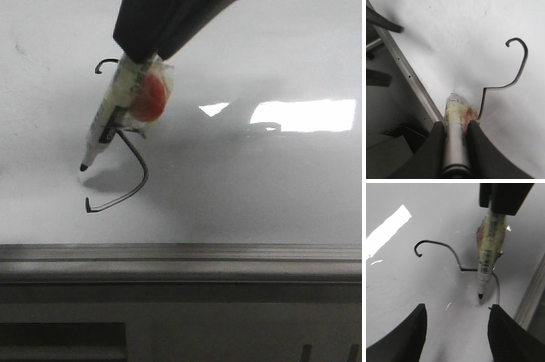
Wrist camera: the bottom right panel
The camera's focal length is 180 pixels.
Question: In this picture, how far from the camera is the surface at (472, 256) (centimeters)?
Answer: 21.0 centimeters

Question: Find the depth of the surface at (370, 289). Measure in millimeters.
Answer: 170 millimeters

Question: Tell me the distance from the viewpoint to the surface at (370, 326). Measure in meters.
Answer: 0.161 meters

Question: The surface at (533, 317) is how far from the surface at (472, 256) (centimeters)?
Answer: 9.4 centimeters

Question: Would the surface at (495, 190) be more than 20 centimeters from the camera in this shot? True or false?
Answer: false

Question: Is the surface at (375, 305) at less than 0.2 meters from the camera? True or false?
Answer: true

